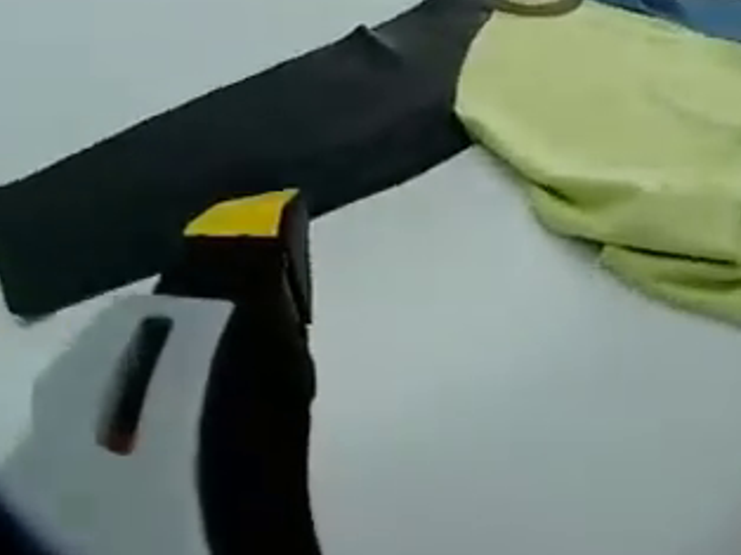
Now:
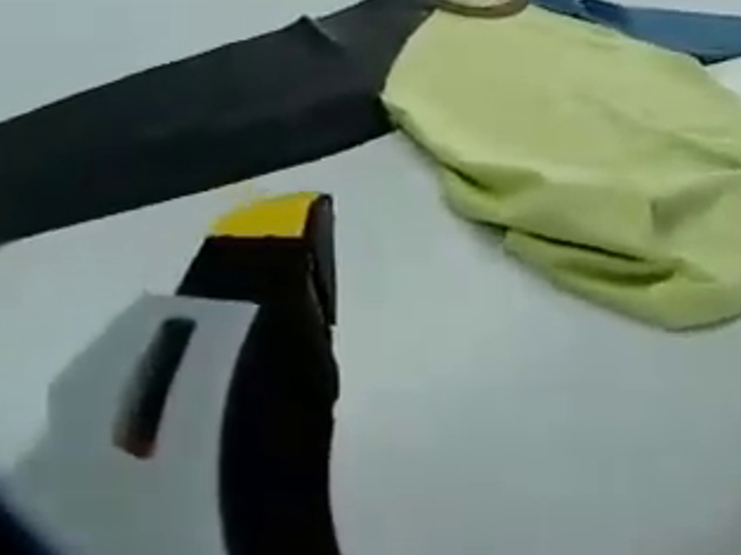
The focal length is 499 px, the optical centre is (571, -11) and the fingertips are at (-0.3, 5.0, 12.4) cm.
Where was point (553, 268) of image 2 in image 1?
[647, 279]
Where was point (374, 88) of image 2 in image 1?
[445, 100]
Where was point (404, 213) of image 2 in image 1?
[489, 231]
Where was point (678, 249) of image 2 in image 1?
out of view
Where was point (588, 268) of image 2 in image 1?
[682, 276]
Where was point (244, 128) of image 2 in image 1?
[311, 154]
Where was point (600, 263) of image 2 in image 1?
[694, 271]
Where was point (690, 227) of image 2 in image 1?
out of view
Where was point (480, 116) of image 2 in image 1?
[554, 123]
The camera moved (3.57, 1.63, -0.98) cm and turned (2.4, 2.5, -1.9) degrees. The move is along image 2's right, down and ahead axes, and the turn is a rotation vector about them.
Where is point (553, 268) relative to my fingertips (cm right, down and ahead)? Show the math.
In image 1: (647, 279)
Lens distortion: too large to triangulate
Estimated depth ≈ 23.6 cm
Right of the camera ≈ -1.0 cm
Down from the camera ≈ 14.9 cm
From the fingertips = (right, down, depth) − fingertips = (-1.0, 14.9, 23.6) − (-0.3, 5.0, 12.4) = (-0.7, 9.9, 11.2) cm
If I closed now, would that point be between the fingertips? no
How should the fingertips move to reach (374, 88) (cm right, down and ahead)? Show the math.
In image 1: (445, 100)
Lens distortion: too large to triangulate
Estimated depth ≈ 33.0 cm
Right of the camera ≈ -14.1 cm
Down from the camera ≈ 7.0 cm
From the fingertips = (right, down, depth) − fingertips = (-14.1, 7.0, 33.0) − (-0.3, 5.0, 12.4) = (-13.8, 2.0, 20.6) cm
If I closed now, would that point be between the fingertips? no
